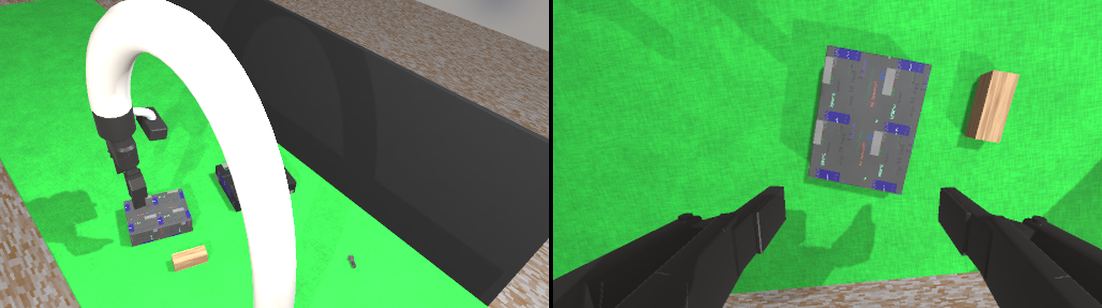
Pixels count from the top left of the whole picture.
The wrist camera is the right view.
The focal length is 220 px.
Operator: Camera view: the block at <991, 106> left or right of the gripper? Answer in a sentence.
Robot: In the photo, the block at <991, 106> is found to the right of the gripper.
Operator: How deep is the block at <991, 106> relative to the fingertips, in the gripper's pointing direction? A rough figure will do. Answer in a sentence.
Robot: In the pointing direction, the distance still to close between the jaws and the block at <991, 106> is 10 centimetres.
Operator: Up-down offset from the TCP line to the block at <991, 106>, per the wrist camera? A rough figure will do. Answer in a sentence.
Robot: To line the gripper up with the block at <991, 106> in its own frame, it must move 6 centimetres up.
